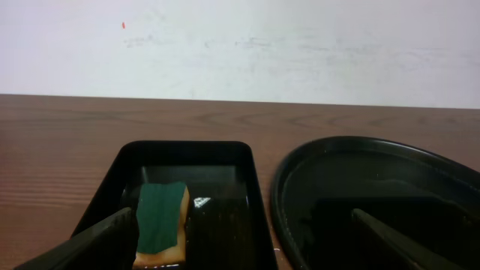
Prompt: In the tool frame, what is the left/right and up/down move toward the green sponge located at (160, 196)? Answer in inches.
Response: left by 3.8 inches and down by 4.7 inches

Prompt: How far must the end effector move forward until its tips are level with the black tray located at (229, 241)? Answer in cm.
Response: 12.2 centimeters

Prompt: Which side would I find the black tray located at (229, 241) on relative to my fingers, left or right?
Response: left

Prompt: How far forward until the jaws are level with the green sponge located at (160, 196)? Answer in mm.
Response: 157 millimeters

